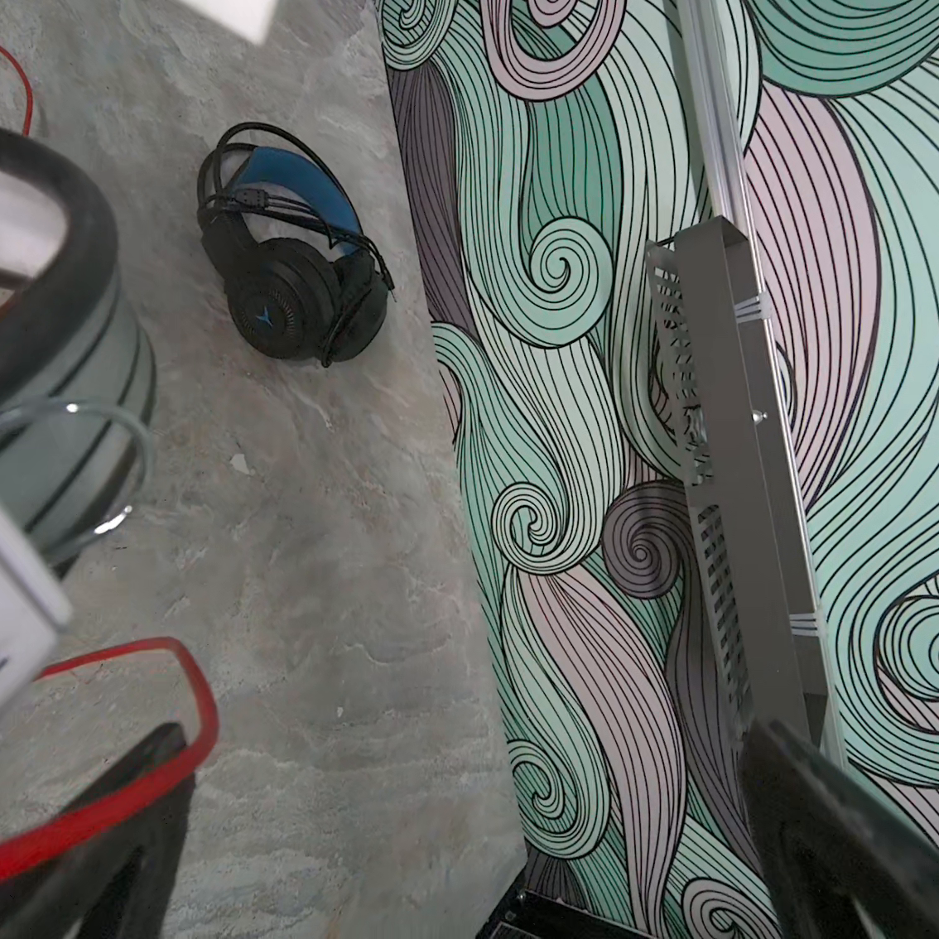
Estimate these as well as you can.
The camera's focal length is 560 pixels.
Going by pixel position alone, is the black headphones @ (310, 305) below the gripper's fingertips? no
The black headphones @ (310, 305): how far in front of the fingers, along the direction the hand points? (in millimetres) 412 millimetres
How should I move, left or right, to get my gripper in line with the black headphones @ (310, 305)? left
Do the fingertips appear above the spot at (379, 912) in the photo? yes
